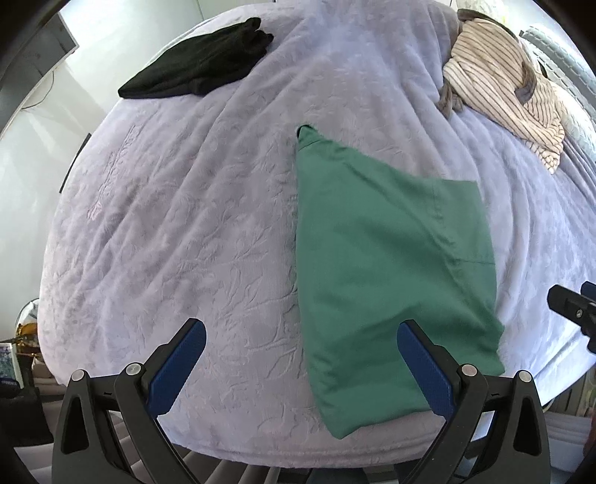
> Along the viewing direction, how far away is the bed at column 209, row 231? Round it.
about 0.29 m
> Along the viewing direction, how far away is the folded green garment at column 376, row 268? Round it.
about 0.22 m
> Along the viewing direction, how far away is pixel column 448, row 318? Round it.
about 0.20 m
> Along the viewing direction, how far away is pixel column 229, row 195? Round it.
about 0.30 m
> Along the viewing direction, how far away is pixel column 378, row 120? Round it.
about 0.34 m
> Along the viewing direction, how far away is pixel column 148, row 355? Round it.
about 0.23 m
